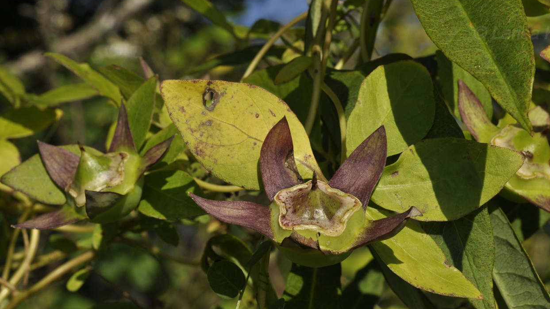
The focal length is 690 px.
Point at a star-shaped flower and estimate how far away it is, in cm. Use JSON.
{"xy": [314, 202], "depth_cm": 16.8}
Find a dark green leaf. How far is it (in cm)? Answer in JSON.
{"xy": [446, 177], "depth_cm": 17.3}
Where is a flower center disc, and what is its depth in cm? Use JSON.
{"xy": [315, 208], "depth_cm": 16.8}
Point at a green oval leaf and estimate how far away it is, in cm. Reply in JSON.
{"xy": [232, 127], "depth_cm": 17.6}
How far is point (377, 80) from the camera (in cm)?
18.6
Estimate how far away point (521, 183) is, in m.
0.194
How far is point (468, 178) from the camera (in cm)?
17.1
